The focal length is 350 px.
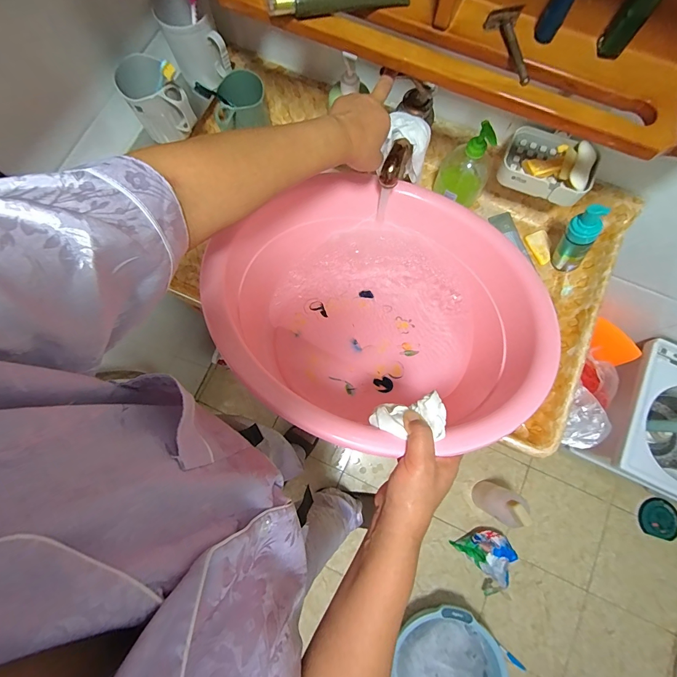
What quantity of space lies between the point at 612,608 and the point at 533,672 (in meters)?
0.372

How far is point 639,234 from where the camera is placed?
2.720ft

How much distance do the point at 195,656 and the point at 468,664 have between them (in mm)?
1434

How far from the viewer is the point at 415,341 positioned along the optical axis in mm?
628

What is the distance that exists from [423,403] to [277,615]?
209mm

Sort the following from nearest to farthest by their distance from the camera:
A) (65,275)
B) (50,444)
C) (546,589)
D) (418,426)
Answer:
(50,444), (65,275), (418,426), (546,589)

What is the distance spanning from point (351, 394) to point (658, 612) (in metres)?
1.615

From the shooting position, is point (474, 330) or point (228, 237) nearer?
point (228, 237)

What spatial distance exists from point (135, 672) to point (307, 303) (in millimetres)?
531

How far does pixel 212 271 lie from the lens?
0.417 meters

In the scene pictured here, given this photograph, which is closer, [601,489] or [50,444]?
[50,444]

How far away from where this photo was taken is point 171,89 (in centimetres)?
56.2

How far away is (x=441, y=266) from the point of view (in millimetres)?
631

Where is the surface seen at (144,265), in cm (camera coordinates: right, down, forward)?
(-14.6, -5.5, 26.2)

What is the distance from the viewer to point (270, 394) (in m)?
0.347

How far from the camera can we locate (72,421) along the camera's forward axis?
8.13 inches

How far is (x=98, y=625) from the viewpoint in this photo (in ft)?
0.492

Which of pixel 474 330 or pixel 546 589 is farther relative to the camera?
pixel 546 589

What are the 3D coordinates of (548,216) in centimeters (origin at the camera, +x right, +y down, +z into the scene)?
(40.1, -23.3, 66.4)

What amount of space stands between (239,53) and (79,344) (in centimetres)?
75.0

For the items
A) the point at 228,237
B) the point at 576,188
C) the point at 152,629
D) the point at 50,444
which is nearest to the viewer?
the point at 152,629

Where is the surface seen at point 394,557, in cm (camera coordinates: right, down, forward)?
(4.8, 18.7, 29.6)

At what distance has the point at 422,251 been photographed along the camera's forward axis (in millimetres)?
630
